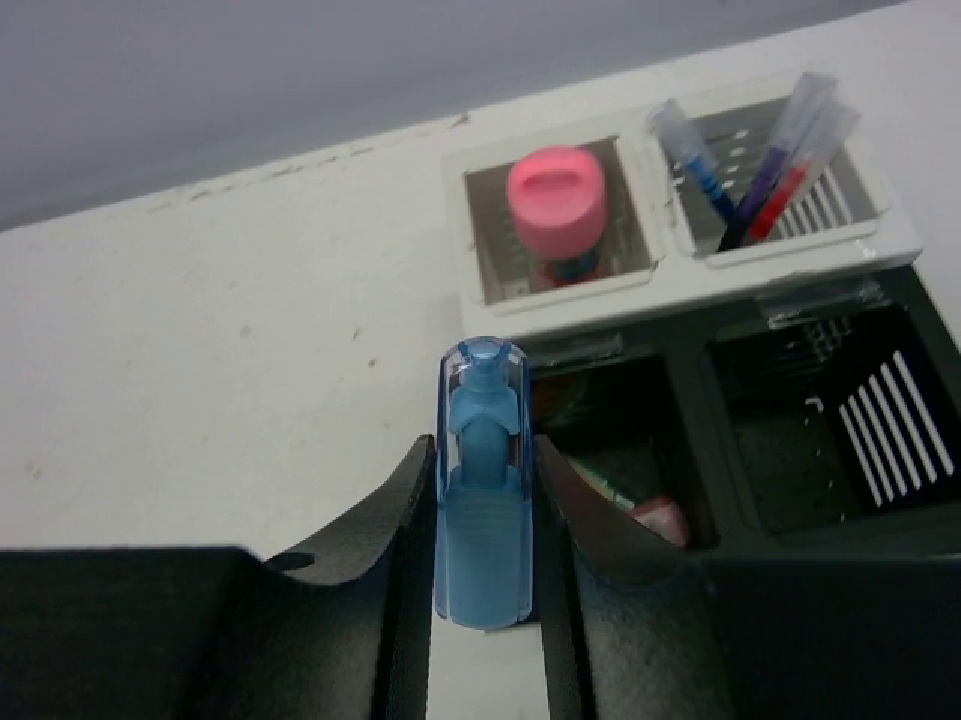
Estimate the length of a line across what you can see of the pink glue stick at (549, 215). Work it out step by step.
Actual size ≈ 4.0 cm
Endpoints: (512, 218), (605, 213)
Size in the image = √((605 − 512)² + (218 − 213)²) = 93 px
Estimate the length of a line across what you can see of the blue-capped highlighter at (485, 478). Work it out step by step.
Actual size ≈ 6.7 cm
Endpoints: (482, 630), (488, 336)
Size in the image = √((488 − 482)² + (630 − 336)²) = 294 px
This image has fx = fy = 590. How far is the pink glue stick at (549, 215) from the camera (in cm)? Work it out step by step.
Distance from the camera = focal length × actual size / size in the image = 590 × 4.0 / 93 = 25.4 cm
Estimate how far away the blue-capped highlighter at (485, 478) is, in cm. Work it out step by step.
Distance from the camera = focal length × actual size / size in the image = 590 × 6.7 / 294 = 13.4 cm
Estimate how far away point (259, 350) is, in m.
0.428
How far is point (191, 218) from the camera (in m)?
0.494
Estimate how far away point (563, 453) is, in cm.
31.8
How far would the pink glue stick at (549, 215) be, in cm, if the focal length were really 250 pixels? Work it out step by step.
Distance from the camera = focal length × actual size / size in the image = 250 × 4.0 / 93 = 10.8 cm
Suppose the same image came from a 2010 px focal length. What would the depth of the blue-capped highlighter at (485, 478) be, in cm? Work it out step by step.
Distance from the camera = focal length × actual size / size in the image = 2010 × 6.7 / 294 = 45.8 cm
